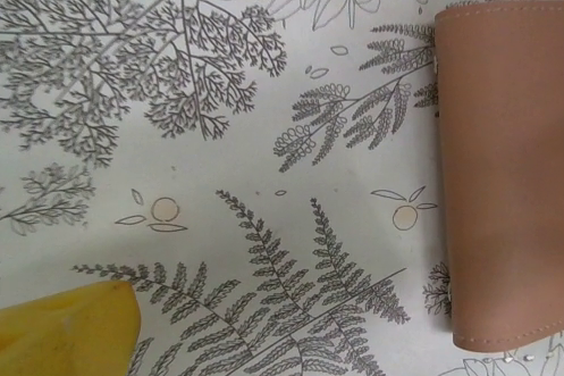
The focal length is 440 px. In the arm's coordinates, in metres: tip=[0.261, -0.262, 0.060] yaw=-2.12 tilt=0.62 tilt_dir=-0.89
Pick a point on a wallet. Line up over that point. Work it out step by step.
Wallet: pixel (547, 82)
Where the gripper would land: (322, 267)
Offset right in the picture ≈ 0.064 m
Offset up in the picture ≈ 0.054 m
Picture right, in the arm's axes = (cos(yaw), sin(yaw)) = (cos(-2.12), sin(-2.12)) = (-0.522, -0.853)
Picture up, in the arm's axes = (-sin(yaw), cos(yaw)) = (0.853, -0.522)
Move = offset right · picture right + offset up · picture up = 0.064 · (-0.522, -0.853) + 0.054 · (0.853, -0.522) = (0.013, -0.083) m
Target = tip + move = (0.261, -0.262) + (0.013, -0.083) = (0.274, -0.345) m
Length of the move = √(0.013² + (-0.083)²) = 0.084 m
Already lined up (within 0.02 m)? 0.084 ≥ 0.02, so no
